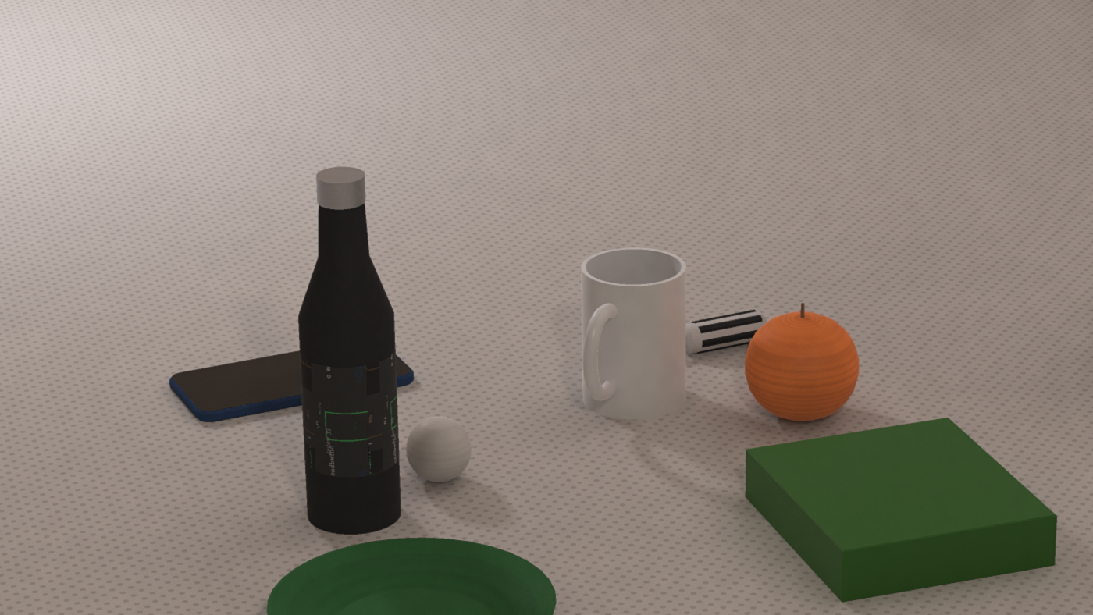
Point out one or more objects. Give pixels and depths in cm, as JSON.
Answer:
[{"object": "box", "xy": [899, 509], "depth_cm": 207.9}, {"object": "ball", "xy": [439, 449], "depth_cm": 218.2}]

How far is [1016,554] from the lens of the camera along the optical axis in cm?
206.9

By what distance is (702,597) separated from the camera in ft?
6.726

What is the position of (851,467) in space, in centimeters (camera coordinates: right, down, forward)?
(19.3, 10.1, 213.5)

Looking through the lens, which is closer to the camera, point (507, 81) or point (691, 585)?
point (691, 585)

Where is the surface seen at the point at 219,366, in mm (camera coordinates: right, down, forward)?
(-229, 41, 2370)

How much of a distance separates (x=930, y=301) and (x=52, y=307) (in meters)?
0.647

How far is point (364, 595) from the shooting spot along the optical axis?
2049 millimetres

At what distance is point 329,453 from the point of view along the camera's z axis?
2119 mm

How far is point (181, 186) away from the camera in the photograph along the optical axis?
2.733 metres

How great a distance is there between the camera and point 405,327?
2.452 m

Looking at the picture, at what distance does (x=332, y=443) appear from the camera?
211.5 cm

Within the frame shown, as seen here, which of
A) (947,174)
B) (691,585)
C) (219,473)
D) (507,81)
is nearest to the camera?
(691,585)

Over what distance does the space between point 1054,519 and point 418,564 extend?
1.281ft

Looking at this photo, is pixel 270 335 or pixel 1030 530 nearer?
pixel 1030 530

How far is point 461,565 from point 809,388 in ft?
1.016

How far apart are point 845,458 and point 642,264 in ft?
0.817

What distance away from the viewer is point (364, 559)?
81.49 inches
